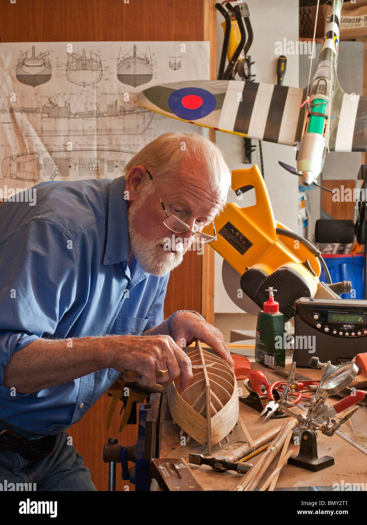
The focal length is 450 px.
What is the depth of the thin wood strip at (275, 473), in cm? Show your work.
Endpoints: (293, 449), (262, 491)
Real size ~ 9.8 cm
Size in the image = sqrt((293 - 262)**2 + (491 - 449)**2) = 52 px
Distance from the camera = focal length * real size / size in the image = 450 * 9.8 / 52 = 84.8 cm
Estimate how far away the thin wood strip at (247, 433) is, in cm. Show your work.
Endpoints: (238, 417), (253, 447)
Real size ~ 7.9 cm
Size in the image = sqrt((253 - 238)**2 + (447 - 417)**2) = 34 px
Distance from the camera = focal length * real size / size in the image = 450 * 7.9 / 34 = 104.6 cm
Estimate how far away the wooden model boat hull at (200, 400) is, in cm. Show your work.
Endpoints: (171, 382), (229, 434)
Real size ~ 18.4 cm
Size in the image = sqrt((229 - 171)**2 + (434 - 382)**2) = 78 px
Distance from the camera = focal length * real size / size in the image = 450 * 18.4 / 78 = 106.2 cm
